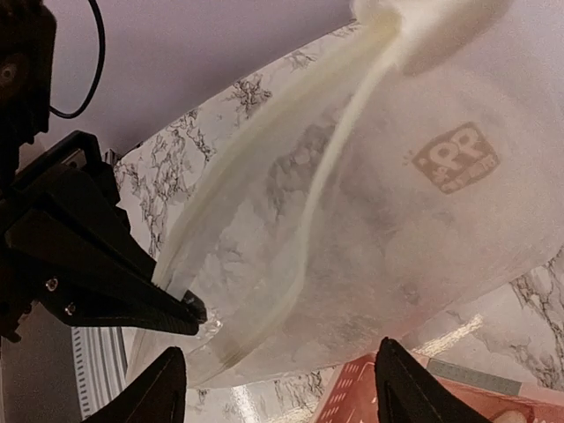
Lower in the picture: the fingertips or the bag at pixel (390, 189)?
the fingertips
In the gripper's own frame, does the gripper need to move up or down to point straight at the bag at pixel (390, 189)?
down
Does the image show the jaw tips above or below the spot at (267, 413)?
above
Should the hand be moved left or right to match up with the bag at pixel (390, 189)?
right
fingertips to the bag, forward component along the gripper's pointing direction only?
26.8 centimetres
